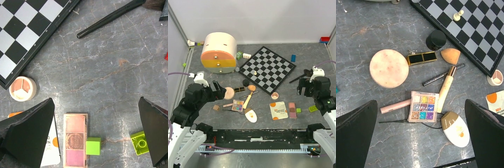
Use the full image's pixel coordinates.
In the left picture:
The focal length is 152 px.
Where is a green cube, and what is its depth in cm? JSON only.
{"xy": [93, 146], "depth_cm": 26.8}
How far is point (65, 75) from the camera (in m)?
0.304
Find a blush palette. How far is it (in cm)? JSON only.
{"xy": [75, 144], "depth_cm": 28.7}
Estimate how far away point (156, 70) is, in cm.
28.9
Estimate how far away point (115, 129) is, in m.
0.290
